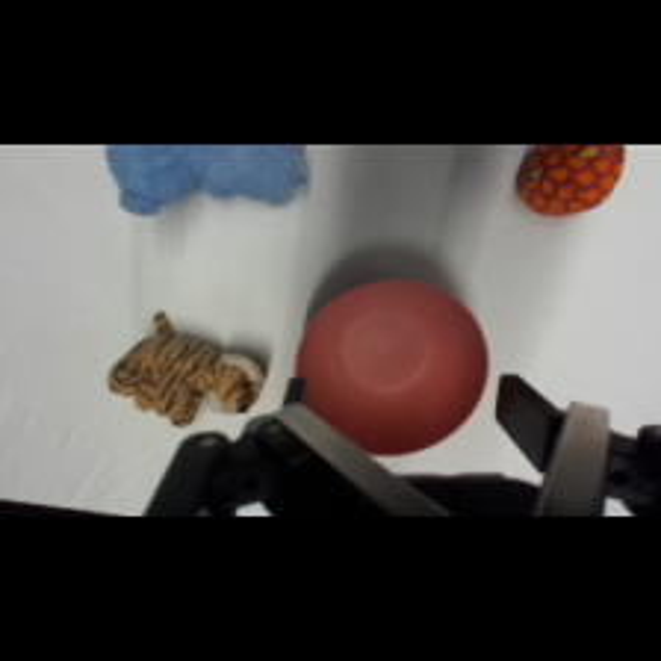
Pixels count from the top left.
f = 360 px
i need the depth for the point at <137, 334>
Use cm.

37.5

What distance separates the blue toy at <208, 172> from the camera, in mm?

280

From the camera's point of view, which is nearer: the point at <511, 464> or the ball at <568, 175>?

ball at <568, 175>

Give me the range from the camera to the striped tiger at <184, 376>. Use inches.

12.8

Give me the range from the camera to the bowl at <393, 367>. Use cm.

37.3

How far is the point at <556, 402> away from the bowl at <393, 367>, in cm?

18.3

